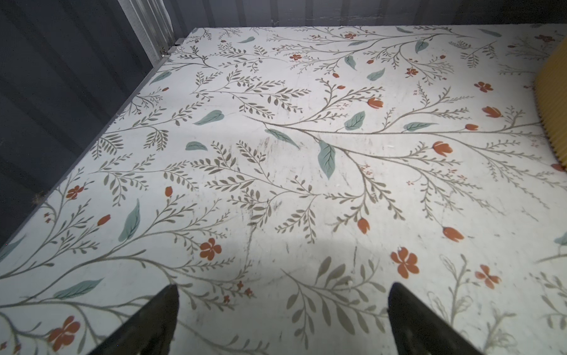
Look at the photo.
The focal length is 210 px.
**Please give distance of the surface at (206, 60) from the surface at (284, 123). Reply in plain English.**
The surface at (206, 60) and the surface at (284, 123) sit about 170mm from each other.

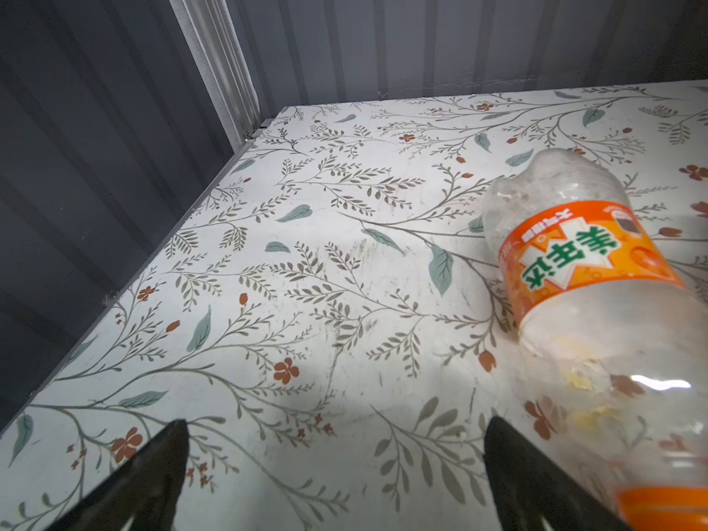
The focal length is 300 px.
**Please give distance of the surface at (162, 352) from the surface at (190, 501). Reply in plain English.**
The surface at (162, 352) and the surface at (190, 501) sit about 88mm from each other.

